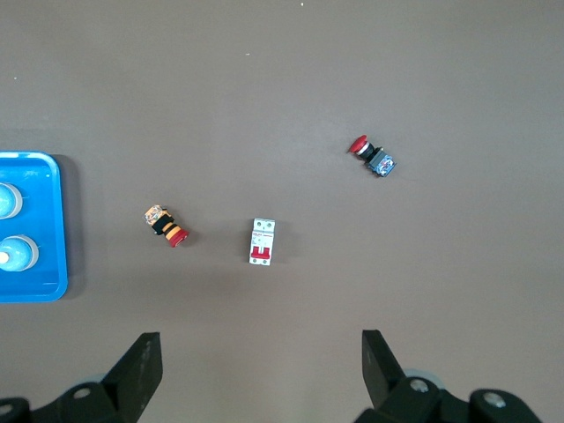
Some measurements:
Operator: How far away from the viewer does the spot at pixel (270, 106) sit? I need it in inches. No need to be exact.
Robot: approximately 24 inches
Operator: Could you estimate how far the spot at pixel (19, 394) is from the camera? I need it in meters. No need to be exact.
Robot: approximately 0.65 meters
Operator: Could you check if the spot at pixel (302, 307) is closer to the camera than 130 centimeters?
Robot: yes
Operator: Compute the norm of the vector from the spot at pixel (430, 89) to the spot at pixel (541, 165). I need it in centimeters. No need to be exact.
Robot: approximately 26 centimeters
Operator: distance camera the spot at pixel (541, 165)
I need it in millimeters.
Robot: approximately 630 millimeters
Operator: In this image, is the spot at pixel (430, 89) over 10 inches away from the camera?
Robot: yes
